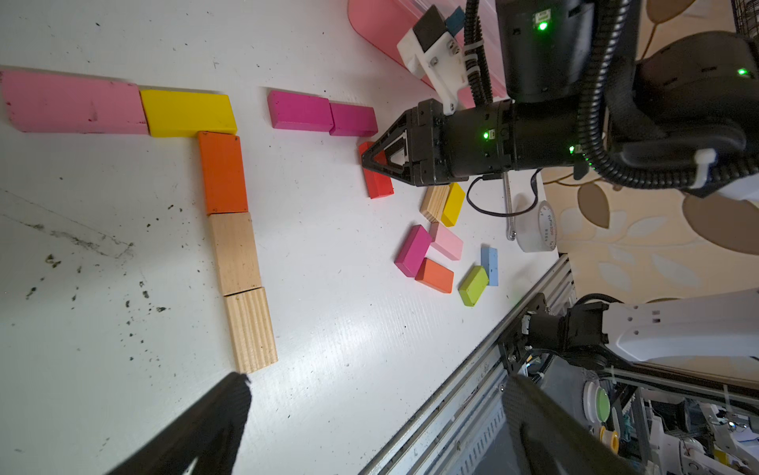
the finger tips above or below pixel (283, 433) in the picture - above
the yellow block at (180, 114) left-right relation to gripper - left
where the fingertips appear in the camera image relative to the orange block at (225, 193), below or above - below
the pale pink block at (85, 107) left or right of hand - left
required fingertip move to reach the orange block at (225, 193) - left 12.0 cm; up 2.1 cm; forward 13.9 cm
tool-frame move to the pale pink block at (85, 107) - left 18.4 cm; up 8.0 cm; forward 12.0 cm
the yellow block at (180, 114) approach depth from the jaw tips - 15.2 cm
